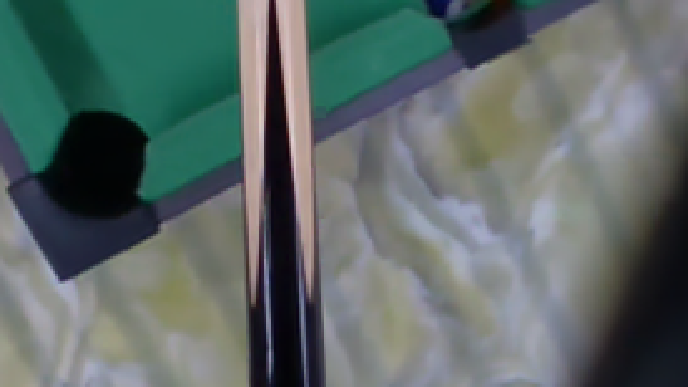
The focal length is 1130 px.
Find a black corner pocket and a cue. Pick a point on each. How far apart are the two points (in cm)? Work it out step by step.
Black corner pocket: at (99, 162), depth ≈ 39.8 cm
Cue: at (272, 18), depth ≈ 17.2 cm
Difference across the image ≈ 7.0 cm
Depth difference = 39.8 − 17.2 = 22.6 cm
Straight-line distance = √(difference across the image² + depth difference²) = √(7.0² + 22.6²) = 23.7 cm
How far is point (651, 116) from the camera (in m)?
0.470
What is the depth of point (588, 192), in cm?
47.3
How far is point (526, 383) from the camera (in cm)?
48.7
